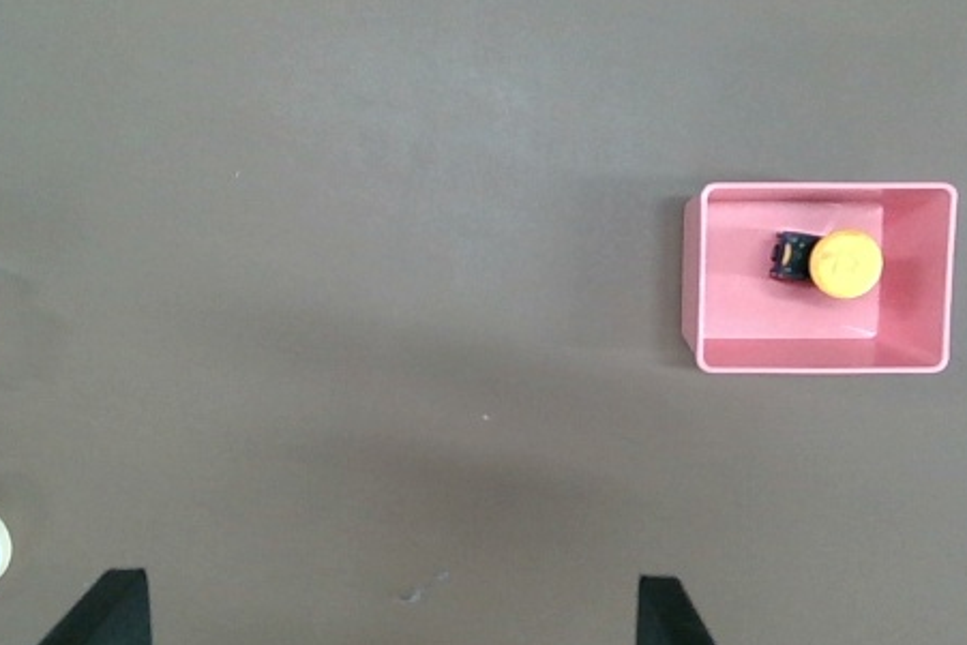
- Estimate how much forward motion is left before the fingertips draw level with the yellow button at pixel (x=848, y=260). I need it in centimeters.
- Something like 29.9 centimeters.
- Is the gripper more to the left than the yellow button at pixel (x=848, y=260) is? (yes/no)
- Yes
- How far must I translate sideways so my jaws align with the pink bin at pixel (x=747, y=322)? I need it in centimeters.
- It's 20.5 centimeters to the right.
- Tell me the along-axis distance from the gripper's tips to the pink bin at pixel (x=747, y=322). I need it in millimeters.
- Approx. 378 millimeters.
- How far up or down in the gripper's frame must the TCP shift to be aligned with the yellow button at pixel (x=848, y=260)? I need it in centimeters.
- The gripper should go 4.4 centimeters up.
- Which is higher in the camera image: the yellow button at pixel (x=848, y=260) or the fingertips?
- The yellow button at pixel (x=848, y=260) is higher in the camera image.
